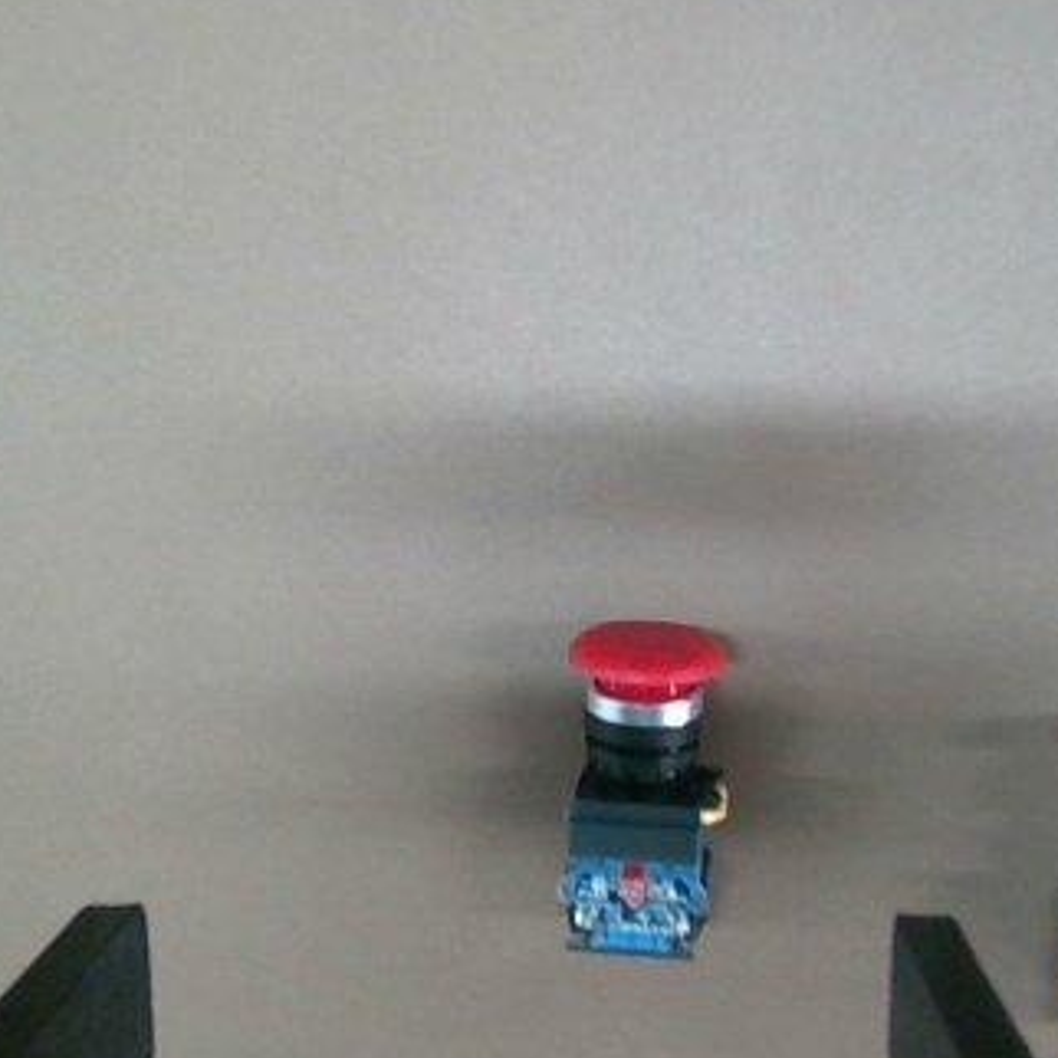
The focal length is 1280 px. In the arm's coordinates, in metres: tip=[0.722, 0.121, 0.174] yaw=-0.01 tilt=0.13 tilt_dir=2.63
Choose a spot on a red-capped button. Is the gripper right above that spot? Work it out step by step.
Red-capped button: pixel (648, 662)
Spot straight below the gripper: (632, 703)
Offset right in the image ~ 0.004 m
Offset up in the image ~ 0.009 m
Image right, in the arm's axes = (cos(yaw), sin(yaw)) = (cos(-0.01), sin(-0.01)) = (1.000, -0.010)
Image up, in the arm's axes = (-sin(yaw), cos(yaw)) = (0.010, 1.000)
Move = offset right * image right + offset up * image up = 0.004 * (1.000, -0.010) + 0.009 * (0.010, 1.000) = (0.004, 0.009) m
Target = tip + move = (0.722, 0.121) + (0.004, 0.009) = (0.726, 0.130) m
Distance to move = sqrt(0.004**2 + 0.009**2) = 0.010 m
Lined up (within 0.02 m)? 0.010 < 0.02, so yes
